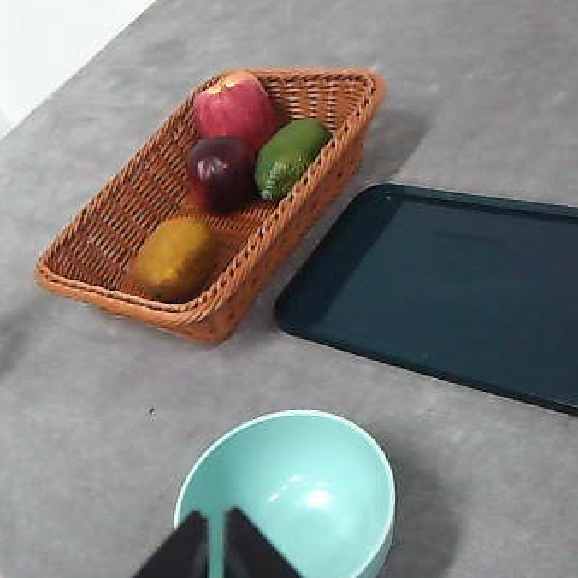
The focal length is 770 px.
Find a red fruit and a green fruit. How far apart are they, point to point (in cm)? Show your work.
Red fruit: at (235, 105), depth ≈ 66.7 cm
Green fruit: at (284, 159), depth ≈ 61.4 cm
Gap in the image plane ≈ 7.1 cm
Depth gap = 66.7 - 61.4 = 5.3 cm
Straight-line distance = √(gap in the image plane² + depth gap²) = √(7.1² + 5.3²) = 8.9 cm
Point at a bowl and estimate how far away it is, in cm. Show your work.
Location: (306, 472)
Edge pixels: (177, 498), (394, 514)
Size in pixels = √((394 - 177)² + (514 - 498)²) = 218 px
True size ≈ 12.1 cm
Distance = focal length × true size / size in pixels = 770 × 12.1 / 218 = 42.7 cm
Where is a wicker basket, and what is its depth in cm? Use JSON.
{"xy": [86, 262], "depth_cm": 65.4}
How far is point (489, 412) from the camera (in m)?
0.46
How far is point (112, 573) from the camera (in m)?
0.48
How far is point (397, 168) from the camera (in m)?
0.65
